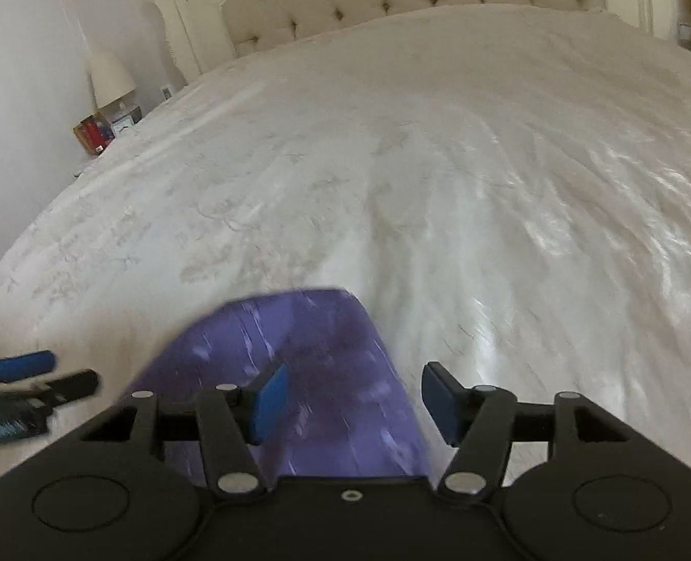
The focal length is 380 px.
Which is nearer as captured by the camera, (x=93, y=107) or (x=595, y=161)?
(x=595, y=161)

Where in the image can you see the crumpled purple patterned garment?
(308,356)

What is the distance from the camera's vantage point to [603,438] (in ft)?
0.23

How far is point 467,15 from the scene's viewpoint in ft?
2.79

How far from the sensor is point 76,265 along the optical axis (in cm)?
46.0

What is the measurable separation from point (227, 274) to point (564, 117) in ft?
1.46

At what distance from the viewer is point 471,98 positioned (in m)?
0.52

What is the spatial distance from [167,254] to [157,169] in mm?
338

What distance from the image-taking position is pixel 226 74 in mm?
1020

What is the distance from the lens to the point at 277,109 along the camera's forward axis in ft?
2.27

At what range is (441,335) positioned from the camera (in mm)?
234

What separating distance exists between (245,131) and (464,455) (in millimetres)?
688

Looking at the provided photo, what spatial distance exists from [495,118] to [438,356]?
1.219 feet

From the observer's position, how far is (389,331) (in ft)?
0.81

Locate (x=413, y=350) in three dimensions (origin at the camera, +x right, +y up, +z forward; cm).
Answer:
(4.2, -4.3, 23.2)

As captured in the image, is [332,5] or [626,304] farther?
[332,5]

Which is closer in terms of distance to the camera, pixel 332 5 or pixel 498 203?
pixel 498 203

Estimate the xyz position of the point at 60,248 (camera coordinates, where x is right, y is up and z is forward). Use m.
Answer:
(-0.484, 0.056, 0.525)
